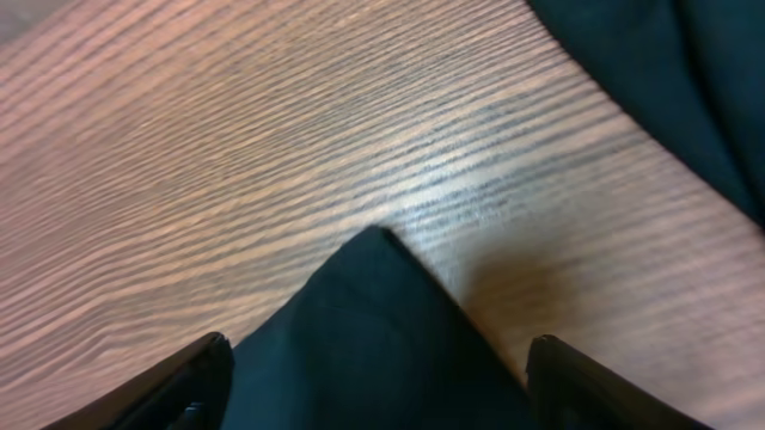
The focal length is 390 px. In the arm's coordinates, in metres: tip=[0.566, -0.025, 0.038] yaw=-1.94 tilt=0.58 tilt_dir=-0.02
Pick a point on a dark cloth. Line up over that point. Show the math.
Dark cloth: pixel (671, 53)
Spot straight below the gripper: (405, 326)
Offset right in the image: about 0.082 m
Offset up in the image: about 0.085 m
Image right, in the arm's axes = (cos(yaw), sin(yaw)) = (cos(-1.94), sin(-1.94)) = (-0.361, -0.933)
Image up, in the arm's axes = (-sin(yaw), cos(yaw)) = (0.933, -0.361)
Move = offset right * image right + offset up * image up = 0.082 * (-0.361, -0.933) + 0.085 * (0.933, -0.361) = (0.050, -0.107) m
New position = tip + move = (0.566, -0.025) + (0.050, -0.107) = (0.616, -0.132) m
Length of the move = sqrt(0.050^2 + (-0.107)^2) = 0.118 m
Lined up already (within 0.02 m)? 0.118 >= 0.02, so no
